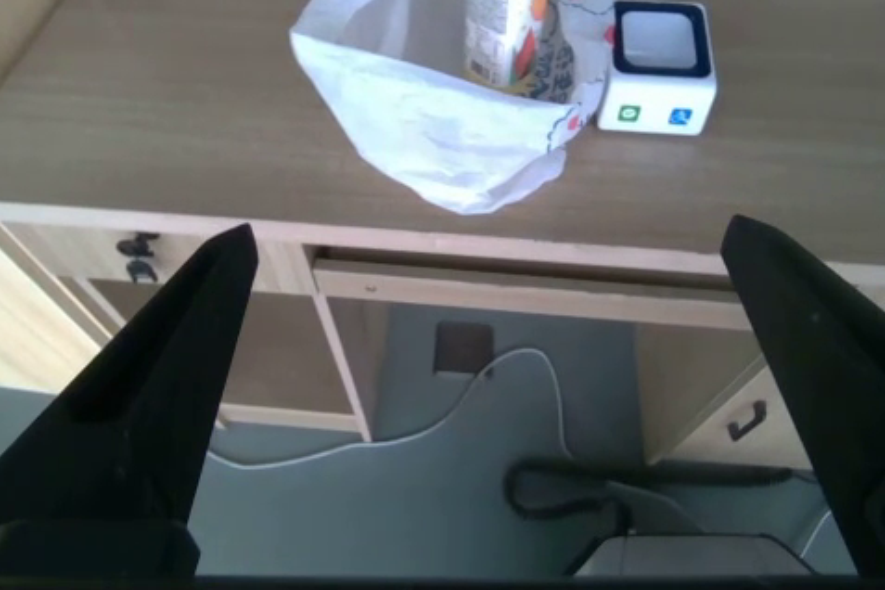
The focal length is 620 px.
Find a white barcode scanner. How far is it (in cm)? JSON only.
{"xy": [659, 97], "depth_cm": 53.0}
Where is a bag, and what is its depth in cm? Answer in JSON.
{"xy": [464, 141], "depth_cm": 46.9}
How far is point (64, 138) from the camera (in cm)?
56.1
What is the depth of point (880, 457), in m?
0.084
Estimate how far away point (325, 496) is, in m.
1.080
